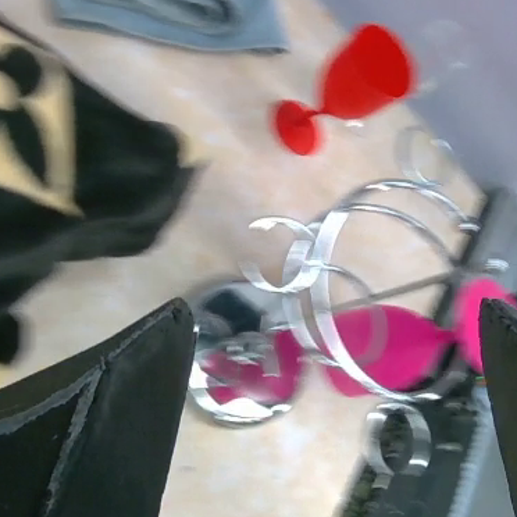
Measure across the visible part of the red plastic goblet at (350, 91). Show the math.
Physical span ≈ 18.2 cm
Edges: (288, 148), (403, 43)
Span in pixels = √((403 − 288)² + (148 − 43)²) = 156 px
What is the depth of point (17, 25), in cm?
49.7
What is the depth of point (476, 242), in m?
0.818
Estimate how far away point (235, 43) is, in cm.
62.7
